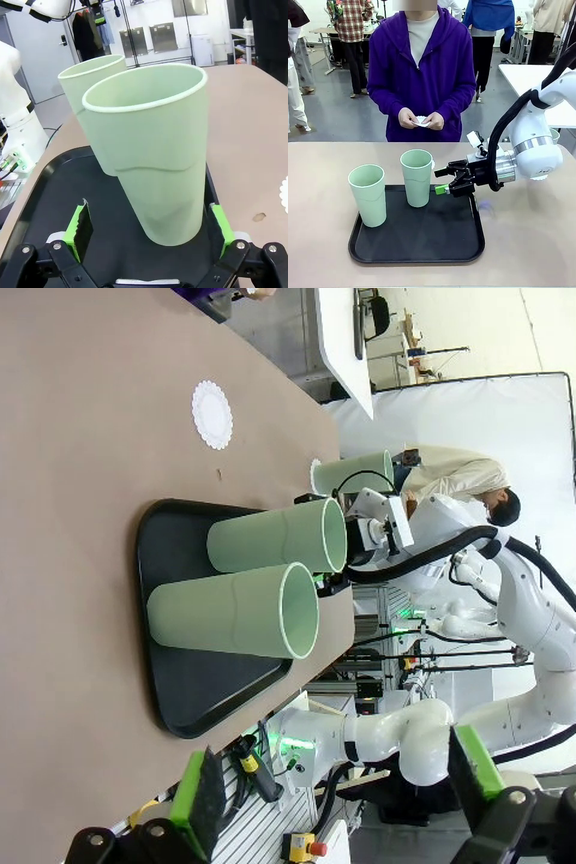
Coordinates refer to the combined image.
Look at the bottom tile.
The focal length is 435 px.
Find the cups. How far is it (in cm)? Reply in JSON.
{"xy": [241, 613], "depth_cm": 36.1}
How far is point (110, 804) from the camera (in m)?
0.328
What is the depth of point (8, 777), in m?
0.230
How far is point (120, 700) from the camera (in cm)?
36.8
